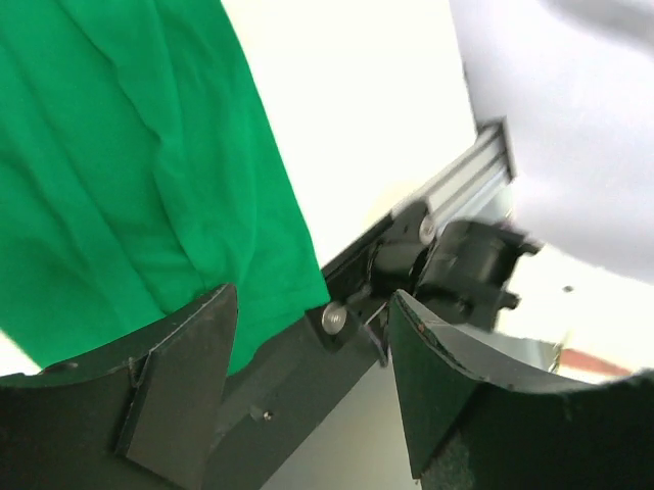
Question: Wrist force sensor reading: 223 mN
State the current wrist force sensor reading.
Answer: The wrist force sensor reads 223 mN.

Question: Depth comparison between pixel (474,197) and pixel (95,19): which is farther?
Answer: pixel (474,197)

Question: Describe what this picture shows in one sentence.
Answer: A rumpled green cloth lies on a white surface beside black and silver mechanical parts, with two dark gripper fingers at the bottom edge.

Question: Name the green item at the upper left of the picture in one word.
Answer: Cloth

Question: Which has the larger depth value, pixel (405,51) or the point seen at (460,175)?
Answer: point seen at (460,175)

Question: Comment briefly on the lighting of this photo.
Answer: Bright, with overexposed white areas

